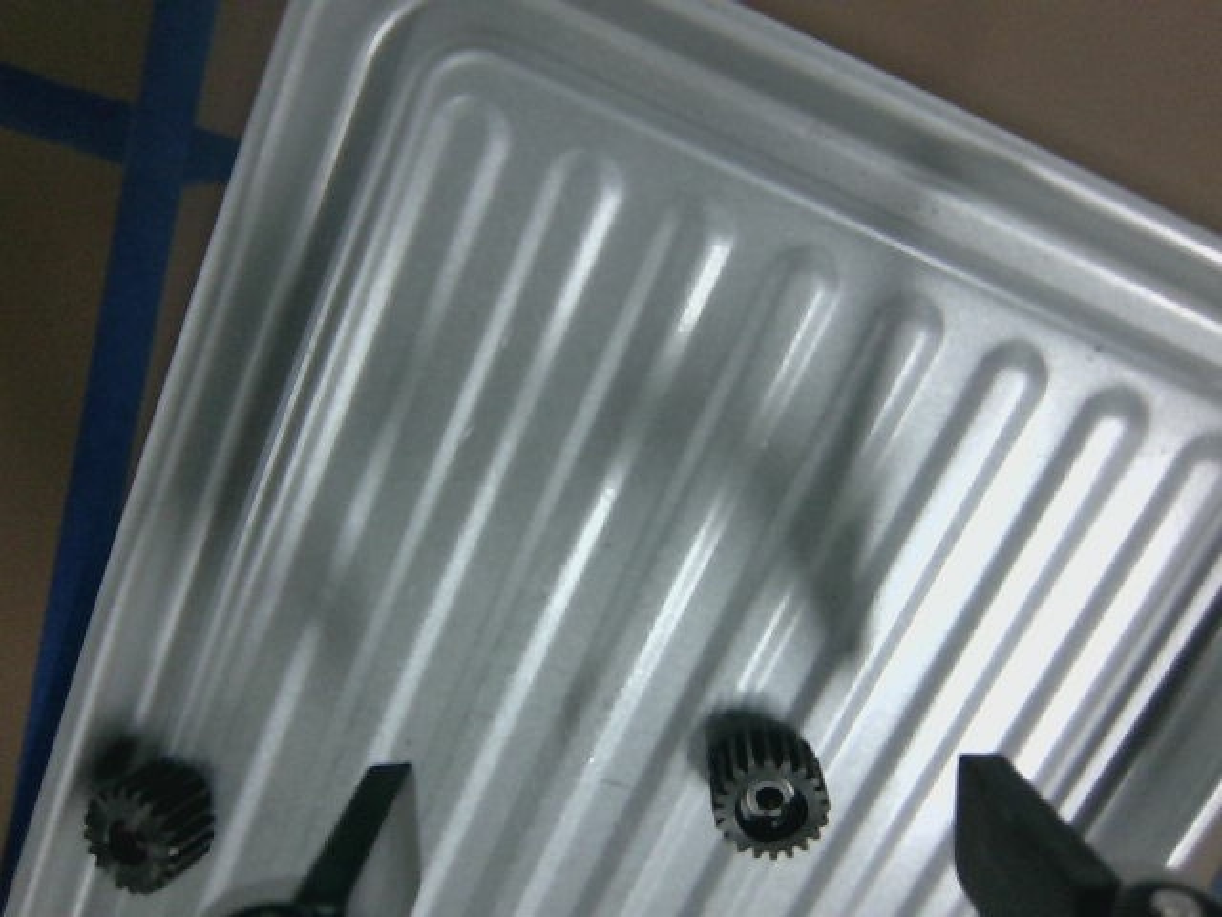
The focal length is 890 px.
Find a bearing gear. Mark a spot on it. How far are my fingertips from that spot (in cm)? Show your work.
Where the fingertips would meet: at (680, 778), depth ≈ 16.0 cm
Bearing gear: at (766, 778), depth ≈ 16.2 cm
Ahead = object depth − fingertip depth = 16.2 − 16.0 = 0.2 cm
Right of the fingertips ≈ 1.6 cm
Down from the fingertips ≈ 0.1 cm
Straight-line distance = √(ahead² + right² + down²) = √(0.2² + 1.6² + 0.1²) = 1.6 cm
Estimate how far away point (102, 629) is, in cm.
16.6
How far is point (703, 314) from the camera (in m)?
0.152
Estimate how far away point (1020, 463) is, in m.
0.158
